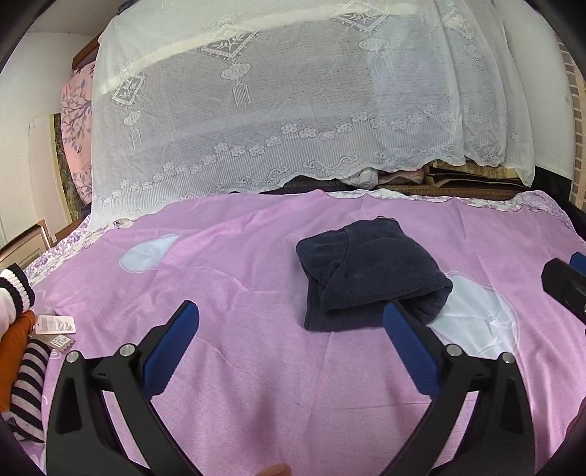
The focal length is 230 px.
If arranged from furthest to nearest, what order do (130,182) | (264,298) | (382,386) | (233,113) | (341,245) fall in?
(130,182)
(233,113)
(341,245)
(264,298)
(382,386)

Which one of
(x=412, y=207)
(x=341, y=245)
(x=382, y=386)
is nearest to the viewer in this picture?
(x=382, y=386)

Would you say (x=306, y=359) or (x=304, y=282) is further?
(x=304, y=282)

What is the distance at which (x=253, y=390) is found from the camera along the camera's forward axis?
0.544 ft

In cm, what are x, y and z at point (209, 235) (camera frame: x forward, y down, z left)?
(42.2, -0.9, 15.9)

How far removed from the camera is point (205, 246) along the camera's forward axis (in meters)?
0.393

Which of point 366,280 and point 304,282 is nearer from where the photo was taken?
point 366,280

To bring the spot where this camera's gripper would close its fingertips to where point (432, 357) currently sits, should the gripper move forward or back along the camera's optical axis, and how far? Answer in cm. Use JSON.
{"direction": "back", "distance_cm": 7.0}

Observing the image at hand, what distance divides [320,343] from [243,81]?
72.1cm

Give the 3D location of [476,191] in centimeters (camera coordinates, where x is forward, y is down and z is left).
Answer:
(54.9, -16.3, -62.0)

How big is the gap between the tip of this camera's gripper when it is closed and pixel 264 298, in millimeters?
160

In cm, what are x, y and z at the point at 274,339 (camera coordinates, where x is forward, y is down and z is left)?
(22.0, 10.4, 1.8)

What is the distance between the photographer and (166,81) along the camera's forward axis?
55.1cm

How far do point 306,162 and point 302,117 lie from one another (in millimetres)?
145

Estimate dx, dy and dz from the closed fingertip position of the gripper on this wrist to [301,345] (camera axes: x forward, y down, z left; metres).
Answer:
(0.081, 0.072, -0.011)

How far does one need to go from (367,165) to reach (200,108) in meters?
0.567

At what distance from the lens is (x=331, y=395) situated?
0.156m

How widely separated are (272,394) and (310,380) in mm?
36

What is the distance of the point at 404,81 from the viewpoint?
1.560ft

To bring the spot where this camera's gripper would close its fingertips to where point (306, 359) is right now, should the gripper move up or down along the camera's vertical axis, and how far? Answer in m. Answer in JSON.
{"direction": "down", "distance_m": 0.080}

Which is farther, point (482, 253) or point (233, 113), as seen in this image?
point (233, 113)

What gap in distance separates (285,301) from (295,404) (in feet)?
0.444

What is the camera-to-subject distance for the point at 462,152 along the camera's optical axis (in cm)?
48.9

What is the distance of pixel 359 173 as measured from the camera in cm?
64.3

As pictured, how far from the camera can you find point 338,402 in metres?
0.149

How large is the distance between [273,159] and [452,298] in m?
0.613

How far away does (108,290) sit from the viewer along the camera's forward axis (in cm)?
28.7
